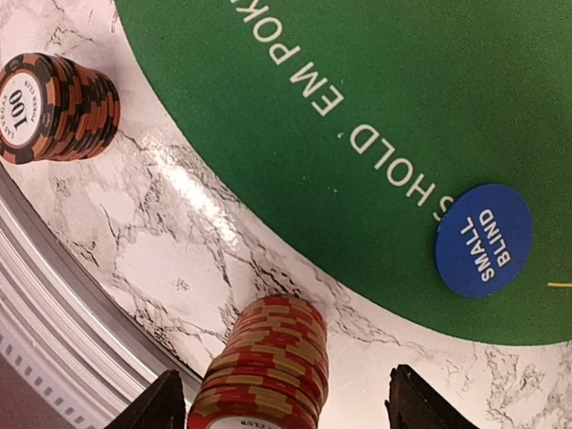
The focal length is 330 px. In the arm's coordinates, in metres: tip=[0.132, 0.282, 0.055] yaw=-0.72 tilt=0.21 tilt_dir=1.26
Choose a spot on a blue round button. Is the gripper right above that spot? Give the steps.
Blue round button: pixel (486, 229)
Where the gripper would land: (287, 388)
Error right in the picture ≈ 0.076 m
Error up in the picture ≈ 0.042 m
Picture right, in the arm's axes = (cos(yaw), sin(yaw)) = (cos(-0.72), sin(-0.72)) = (0.752, -0.659)
Picture up, in the arm's axes = (-sin(yaw), cos(yaw)) = (0.659, 0.752)
Move = error right · picture right + error up · picture up = 0.076 · (0.752, -0.659) + 0.042 · (0.659, 0.752) = (0.085, -0.019) m
Goal = tip + move = (0.132, 0.282) + (0.085, -0.019) = (0.217, 0.263) m
Length of the move = √(0.085² + (-0.019)²) = 0.087 m
Lined up (within 0.02 m)? 0.087 ≥ 0.02, so no
